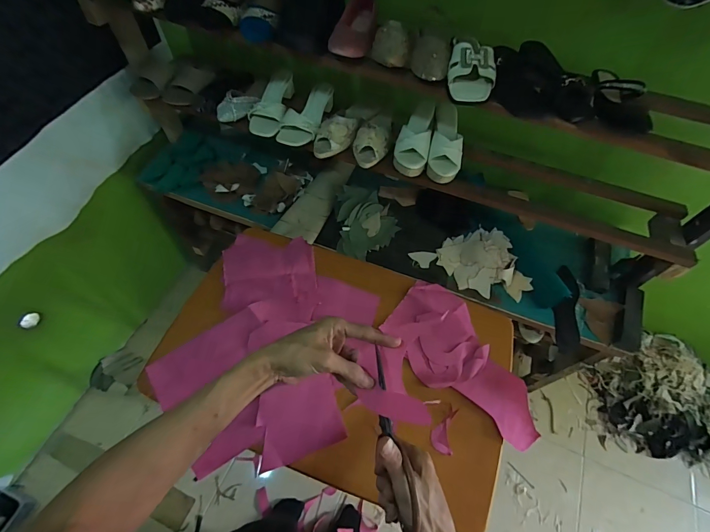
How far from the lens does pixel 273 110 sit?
91.7 cm

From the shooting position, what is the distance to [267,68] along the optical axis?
1.074 m

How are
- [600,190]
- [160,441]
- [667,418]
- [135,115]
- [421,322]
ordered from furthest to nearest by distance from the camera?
[667,418] → [135,115] → [600,190] → [421,322] → [160,441]

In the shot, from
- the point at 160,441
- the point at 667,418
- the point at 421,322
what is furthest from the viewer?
the point at 667,418

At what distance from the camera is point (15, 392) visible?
1071mm

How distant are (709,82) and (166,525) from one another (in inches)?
81.31

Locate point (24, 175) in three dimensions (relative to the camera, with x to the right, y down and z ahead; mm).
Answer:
(-832, -228, 888)

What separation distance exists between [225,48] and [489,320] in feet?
3.445

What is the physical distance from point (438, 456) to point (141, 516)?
53.1 cm

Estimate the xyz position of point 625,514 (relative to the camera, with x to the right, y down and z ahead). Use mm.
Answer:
(960, 882, 1254)

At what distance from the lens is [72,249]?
109.6cm

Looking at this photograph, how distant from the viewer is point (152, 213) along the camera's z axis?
51.69 inches

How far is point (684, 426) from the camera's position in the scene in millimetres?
1350

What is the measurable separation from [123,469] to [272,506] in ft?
3.685

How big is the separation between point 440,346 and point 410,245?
1.406ft

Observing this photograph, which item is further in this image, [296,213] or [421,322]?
[296,213]

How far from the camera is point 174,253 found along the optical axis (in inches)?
58.32

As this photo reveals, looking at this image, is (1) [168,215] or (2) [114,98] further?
(1) [168,215]

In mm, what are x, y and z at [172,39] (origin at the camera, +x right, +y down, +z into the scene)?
(-625, -776, 1212)

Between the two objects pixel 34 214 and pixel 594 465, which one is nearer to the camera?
pixel 34 214

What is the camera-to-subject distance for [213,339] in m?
0.771

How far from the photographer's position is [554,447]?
1.347m

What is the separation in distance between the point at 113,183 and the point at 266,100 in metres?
0.601
